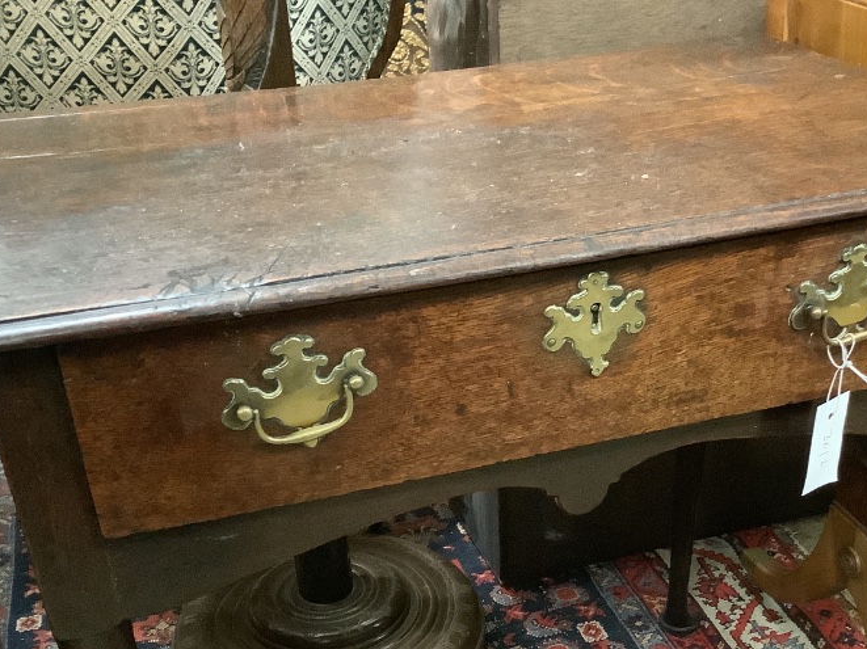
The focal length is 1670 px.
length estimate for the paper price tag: 7.3 centimetres.
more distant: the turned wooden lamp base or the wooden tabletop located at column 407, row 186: The turned wooden lamp base.
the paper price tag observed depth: 112.7 centimetres.
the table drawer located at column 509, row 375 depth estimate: 102.2 centimetres.
